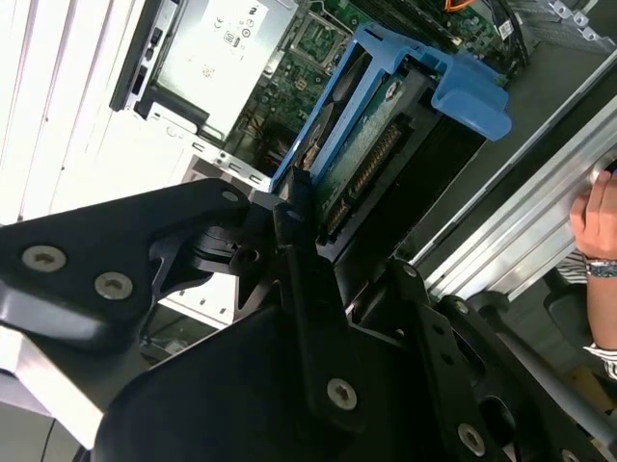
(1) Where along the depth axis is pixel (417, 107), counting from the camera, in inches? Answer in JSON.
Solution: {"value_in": 4}
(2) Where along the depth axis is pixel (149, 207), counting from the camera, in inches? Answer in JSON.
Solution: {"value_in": 4}
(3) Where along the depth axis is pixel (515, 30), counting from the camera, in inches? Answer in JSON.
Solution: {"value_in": 15}
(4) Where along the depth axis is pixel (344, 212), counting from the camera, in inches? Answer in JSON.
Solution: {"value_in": 5}
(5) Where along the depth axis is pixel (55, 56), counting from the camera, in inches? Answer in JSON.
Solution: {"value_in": 19}
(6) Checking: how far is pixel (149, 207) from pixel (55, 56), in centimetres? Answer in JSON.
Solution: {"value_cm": 52}
